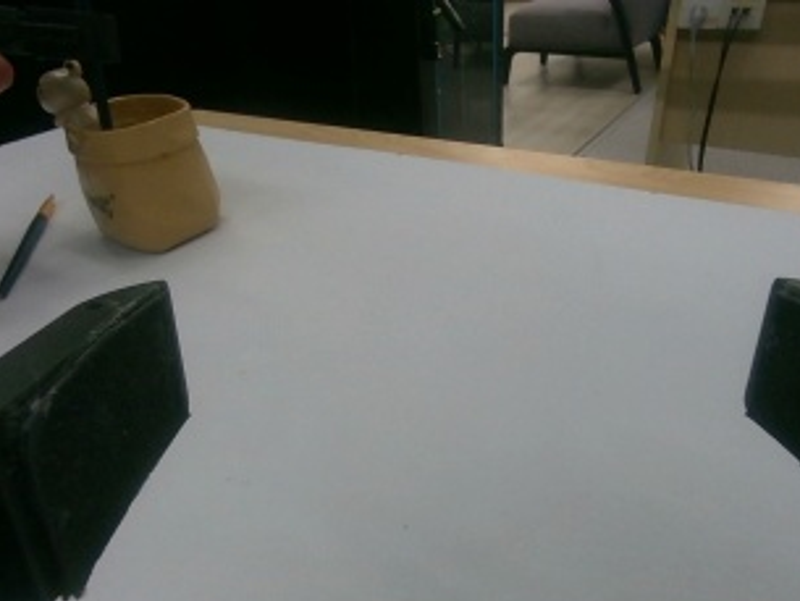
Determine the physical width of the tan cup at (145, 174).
Approx. 0.071 m.
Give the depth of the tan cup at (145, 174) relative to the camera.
Approx. 0.325 m.
